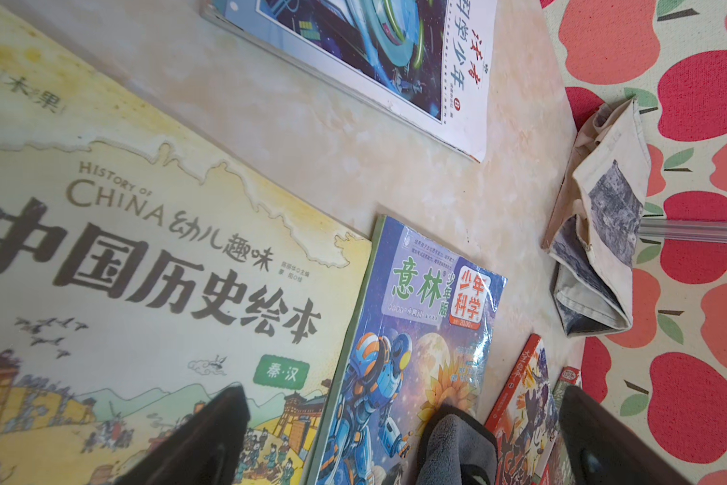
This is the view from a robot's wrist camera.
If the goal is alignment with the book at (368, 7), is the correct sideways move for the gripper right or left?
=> left
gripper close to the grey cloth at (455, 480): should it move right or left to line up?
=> right
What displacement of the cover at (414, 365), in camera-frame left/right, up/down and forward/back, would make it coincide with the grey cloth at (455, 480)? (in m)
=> right by 0.034, then down by 0.086, then back by 0.004
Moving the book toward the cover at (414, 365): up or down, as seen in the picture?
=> down
